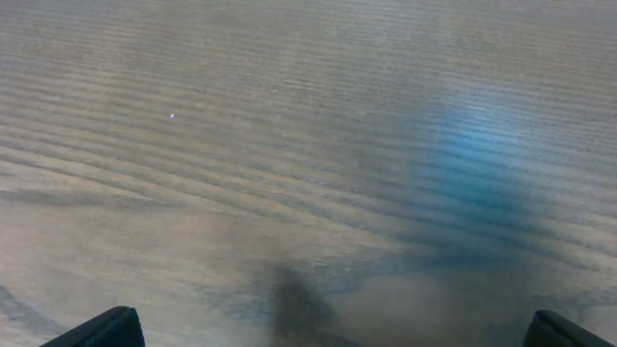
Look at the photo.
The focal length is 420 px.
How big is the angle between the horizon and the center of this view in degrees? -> 62
